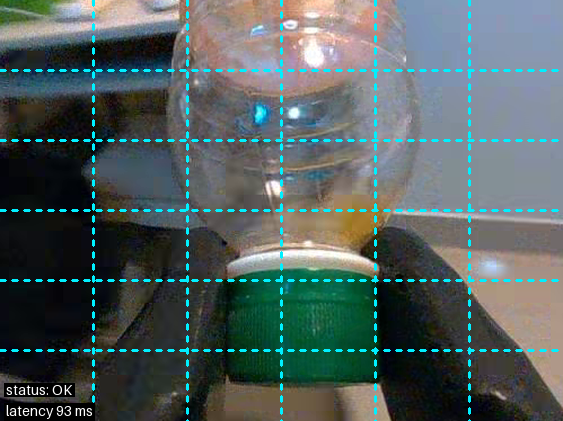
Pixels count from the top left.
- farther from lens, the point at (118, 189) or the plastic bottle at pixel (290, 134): point at (118, 189)
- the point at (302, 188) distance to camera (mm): 86
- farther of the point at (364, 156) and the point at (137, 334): point at (364, 156)
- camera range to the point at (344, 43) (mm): 92
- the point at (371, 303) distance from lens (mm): 79
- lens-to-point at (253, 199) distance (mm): 88
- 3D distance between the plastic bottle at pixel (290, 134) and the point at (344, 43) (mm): 23
